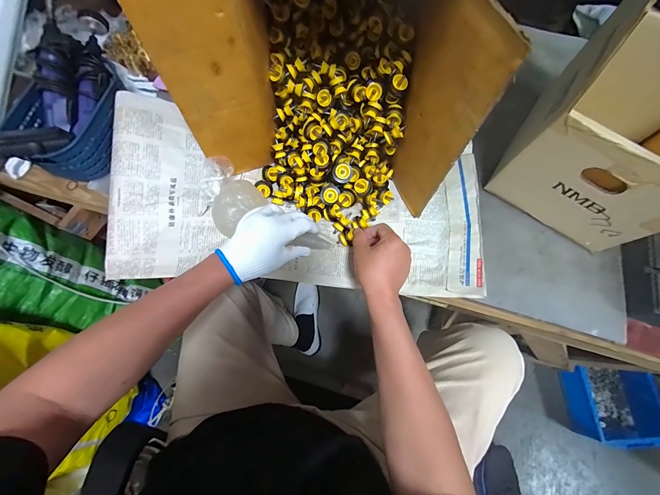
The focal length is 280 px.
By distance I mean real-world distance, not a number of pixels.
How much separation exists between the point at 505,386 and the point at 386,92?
49.5 centimetres

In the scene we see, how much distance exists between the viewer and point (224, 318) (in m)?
0.553

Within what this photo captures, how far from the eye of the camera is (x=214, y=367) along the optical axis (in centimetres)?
51.9

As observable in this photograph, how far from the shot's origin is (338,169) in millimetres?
471

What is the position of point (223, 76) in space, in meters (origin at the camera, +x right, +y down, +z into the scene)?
(-0.137, -0.222, 0.361)

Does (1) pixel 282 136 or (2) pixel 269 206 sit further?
(1) pixel 282 136

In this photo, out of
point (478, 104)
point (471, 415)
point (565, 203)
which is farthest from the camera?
point (565, 203)

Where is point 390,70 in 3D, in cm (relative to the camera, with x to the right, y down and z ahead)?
(9.6, -27.8, 43.6)

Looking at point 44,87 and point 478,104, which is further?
point 44,87

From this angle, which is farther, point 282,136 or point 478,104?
point 282,136

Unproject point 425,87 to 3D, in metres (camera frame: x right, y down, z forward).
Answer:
(0.129, -0.217, 0.377)

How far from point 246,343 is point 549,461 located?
3.671 feet

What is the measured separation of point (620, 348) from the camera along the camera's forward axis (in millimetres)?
484

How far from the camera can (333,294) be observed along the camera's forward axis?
113.1 centimetres

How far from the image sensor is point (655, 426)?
90.2cm

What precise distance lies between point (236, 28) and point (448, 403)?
57.8 cm

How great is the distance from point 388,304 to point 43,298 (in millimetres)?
769

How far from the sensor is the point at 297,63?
1.409ft

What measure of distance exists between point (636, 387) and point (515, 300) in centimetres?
94.3

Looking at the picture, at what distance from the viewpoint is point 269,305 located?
70.4 cm

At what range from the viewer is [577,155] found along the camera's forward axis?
401mm

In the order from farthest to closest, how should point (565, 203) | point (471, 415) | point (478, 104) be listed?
1. point (565, 203)
2. point (471, 415)
3. point (478, 104)

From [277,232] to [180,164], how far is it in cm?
26.3
